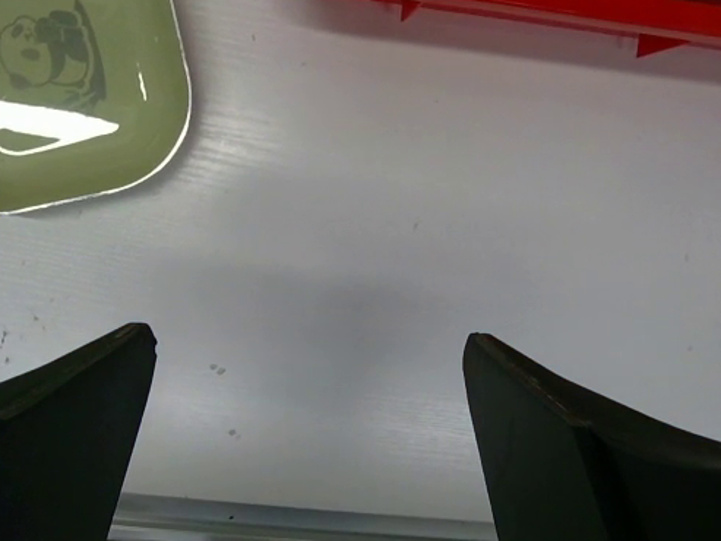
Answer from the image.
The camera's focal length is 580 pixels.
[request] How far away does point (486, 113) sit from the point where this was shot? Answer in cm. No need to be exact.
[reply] 34 centimetres
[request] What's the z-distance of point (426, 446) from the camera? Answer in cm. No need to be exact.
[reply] 36 centimetres
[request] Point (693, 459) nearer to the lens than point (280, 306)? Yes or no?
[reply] Yes
